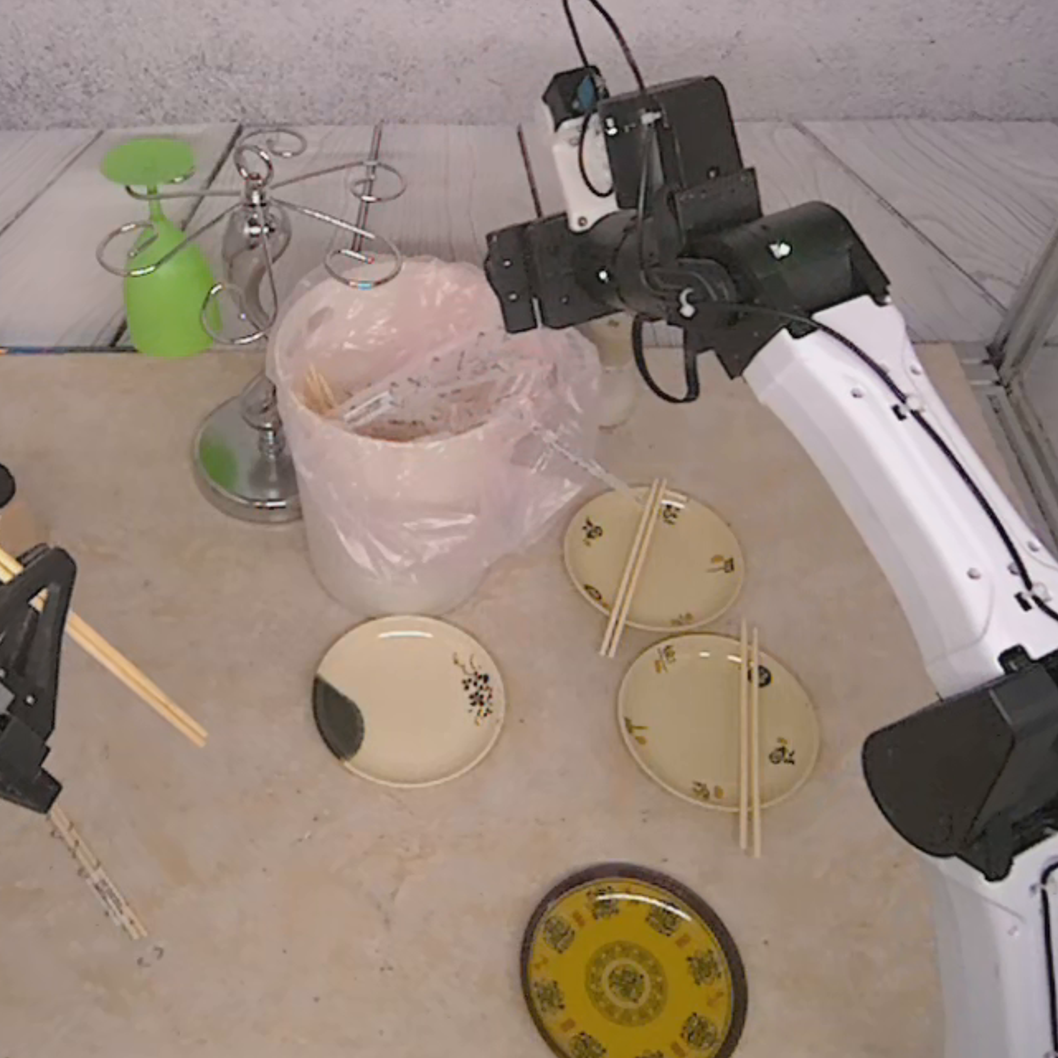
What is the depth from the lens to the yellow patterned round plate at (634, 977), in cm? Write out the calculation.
Real size ≈ 14.8 cm
Edge pixels: (558, 1053), (710, 901)
Apparent size = sqrt((710 - 558)^2 + (1053 - 901)^2) = 215 px
Focal length ≈ 1250 px
Distance from the camera = focal length * real size / apparent size = 1250 * 14.8 / 215 = 86.0 cm
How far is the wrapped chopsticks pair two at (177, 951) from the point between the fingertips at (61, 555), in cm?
43.2
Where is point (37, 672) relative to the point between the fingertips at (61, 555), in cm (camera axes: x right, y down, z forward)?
-0.6, 4.9, -2.1
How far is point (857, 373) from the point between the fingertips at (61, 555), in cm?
36.8
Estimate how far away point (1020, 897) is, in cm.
58.2
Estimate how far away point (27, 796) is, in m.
0.494
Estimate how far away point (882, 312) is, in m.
0.585
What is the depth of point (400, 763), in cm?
93.9
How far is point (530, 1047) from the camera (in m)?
0.820
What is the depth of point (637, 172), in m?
0.645
